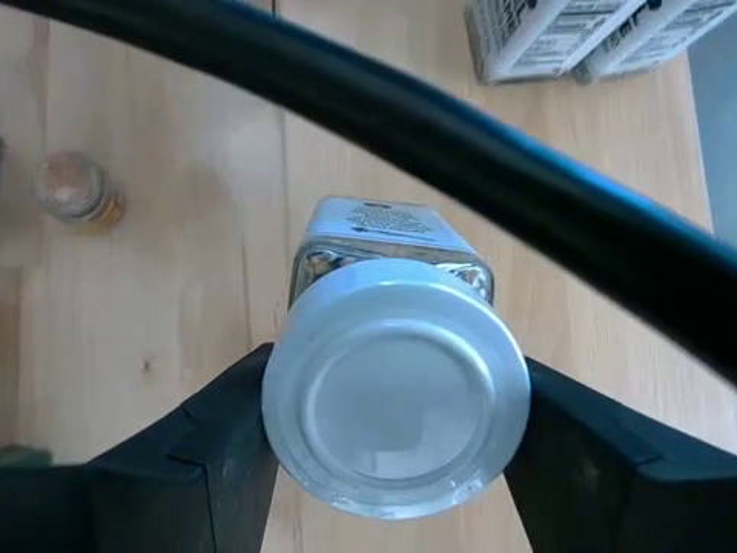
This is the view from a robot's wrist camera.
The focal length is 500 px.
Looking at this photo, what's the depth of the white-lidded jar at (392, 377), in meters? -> 0.081 meters
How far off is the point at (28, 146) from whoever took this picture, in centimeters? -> 32.7 centimeters
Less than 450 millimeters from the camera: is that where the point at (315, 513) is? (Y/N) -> Y
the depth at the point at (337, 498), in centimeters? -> 8.4 centimeters
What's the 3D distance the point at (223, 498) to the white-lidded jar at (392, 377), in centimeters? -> 3.1 centimeters
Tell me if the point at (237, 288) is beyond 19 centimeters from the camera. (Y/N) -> Y
